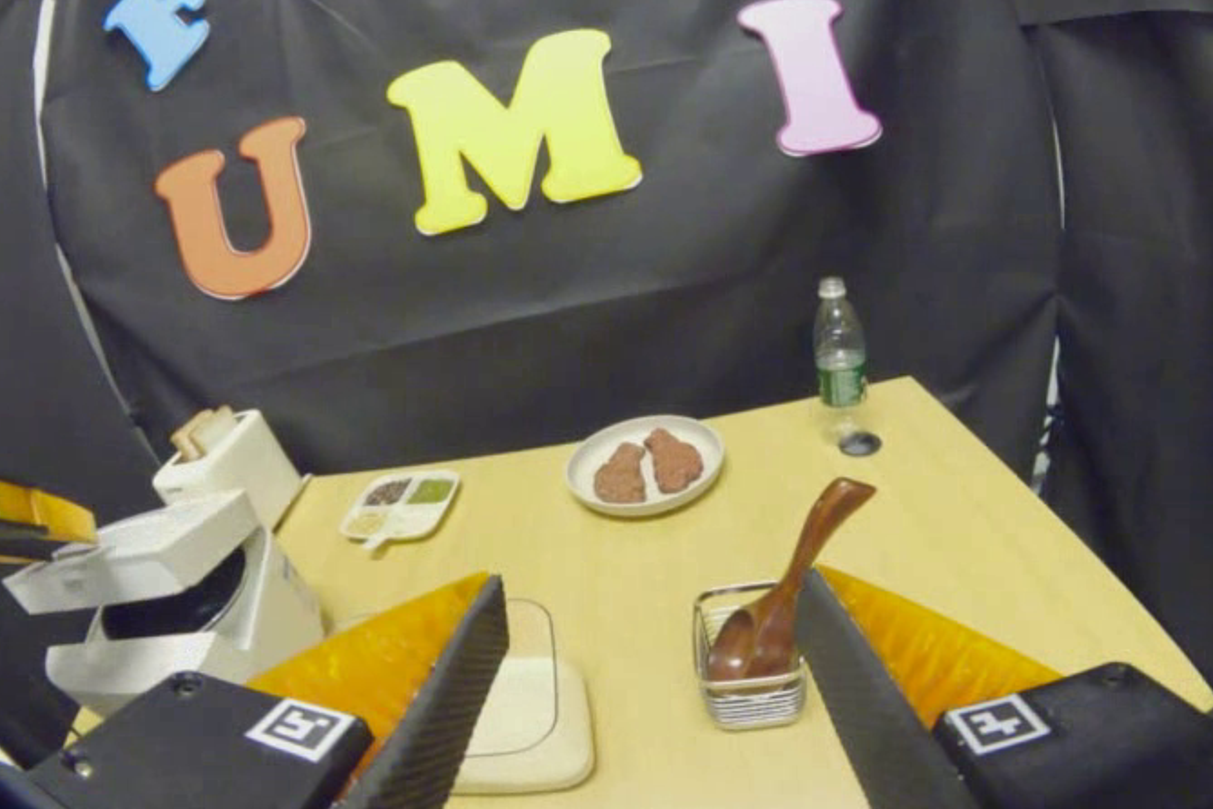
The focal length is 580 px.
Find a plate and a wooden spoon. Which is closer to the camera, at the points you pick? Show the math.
Plate: pixel (593, 450), depth ≈ 78.1 cm
Wooden spoon: pixel (755, 646), depth ≈ 34.6 cm
Compare the depths: 34.6 < 78.1
Closer to the camera: wooden spoon
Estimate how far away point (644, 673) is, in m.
0.42
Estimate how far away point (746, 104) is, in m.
0.80
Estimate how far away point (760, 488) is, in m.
0.65
